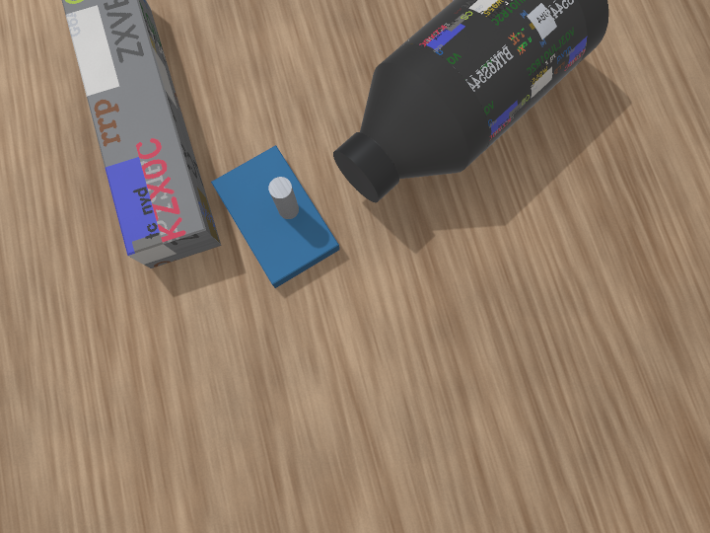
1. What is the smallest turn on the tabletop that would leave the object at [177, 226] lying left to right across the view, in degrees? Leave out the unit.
71
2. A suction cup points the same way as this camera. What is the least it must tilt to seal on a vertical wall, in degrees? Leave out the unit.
78
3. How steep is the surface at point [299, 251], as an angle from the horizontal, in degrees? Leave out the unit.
0
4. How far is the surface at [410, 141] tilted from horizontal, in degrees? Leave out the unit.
44
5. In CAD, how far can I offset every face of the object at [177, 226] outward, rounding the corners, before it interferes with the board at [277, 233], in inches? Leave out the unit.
0.2
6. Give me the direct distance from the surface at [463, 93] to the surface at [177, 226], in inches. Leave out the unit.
5.4
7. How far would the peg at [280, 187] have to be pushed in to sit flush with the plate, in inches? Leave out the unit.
1.2
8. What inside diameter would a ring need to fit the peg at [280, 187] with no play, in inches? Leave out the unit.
0.4
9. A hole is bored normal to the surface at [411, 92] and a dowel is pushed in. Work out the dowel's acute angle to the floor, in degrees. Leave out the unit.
55
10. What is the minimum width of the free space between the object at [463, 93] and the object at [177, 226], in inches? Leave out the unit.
2.6
